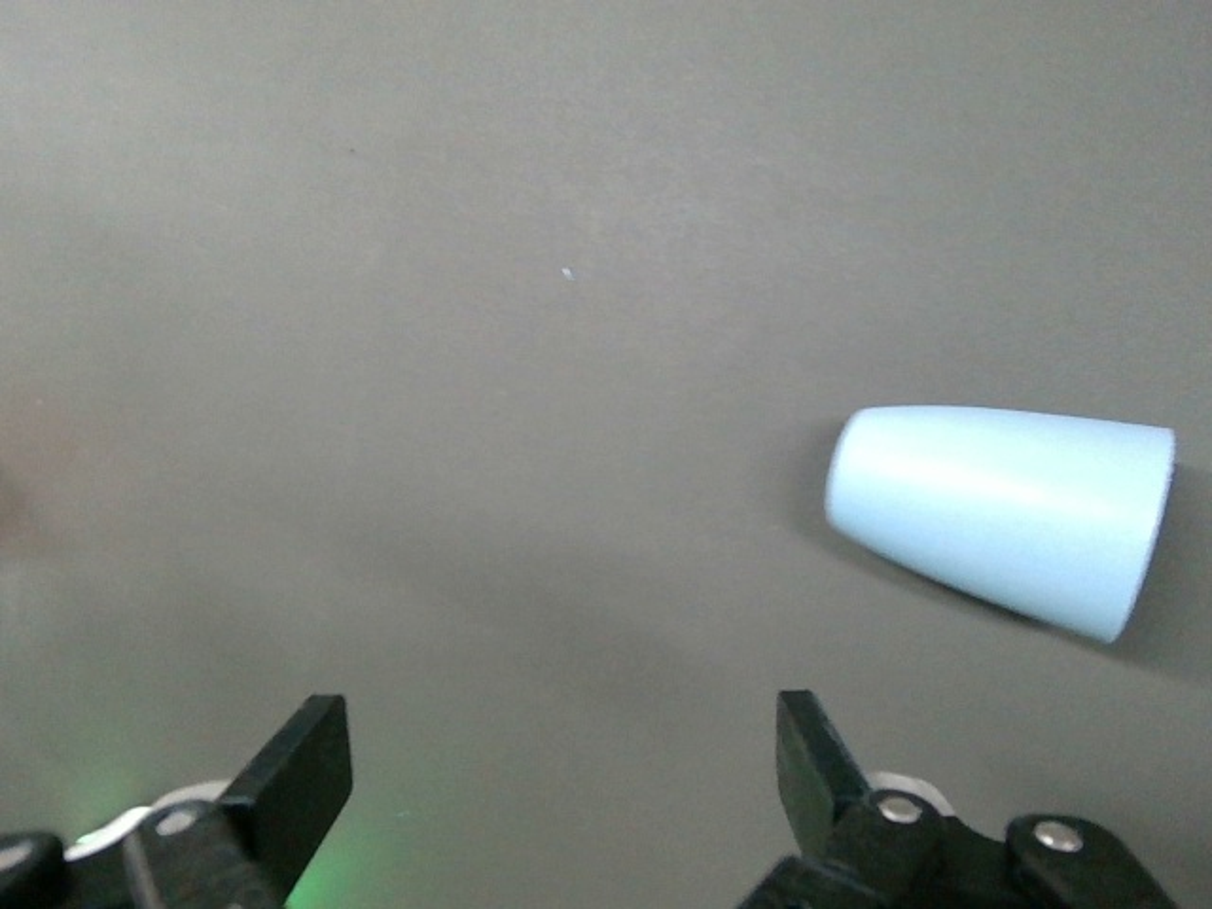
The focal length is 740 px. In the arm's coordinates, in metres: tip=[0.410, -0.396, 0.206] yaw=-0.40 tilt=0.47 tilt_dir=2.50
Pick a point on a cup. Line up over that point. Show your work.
Cup: at (1002, 512)
Spot straight below the gripper: (786, 597)
Offset right in the image ≈ 0.092 m
Offset up in the image ≈ 0.044 m
Image right, in the arm's axes = (cos(yaw), sin(yaw)) = (cos(-0.40), sin(-0.40)) = (0.921, -0.389)
Image up, in the arm's axes = (-sin(yaw), cos(yaw)) = (0.389, 0.921)
Move = offset right * image right + offset up * image up = 0.092 * (0.921, -0.389) + 0.044 * (0.389, 0.921) = (0.102, 0.005) m
Goal = tip + move = (0.410, -0.396) + (0.102, 0.005) = (0.512, -0.391) m
Length of the move = sqrt(0.102^2 + 0.005^2) = 0.102 m
Lined up already (within 0.02 m)? 0.102 >= 0.02, so no
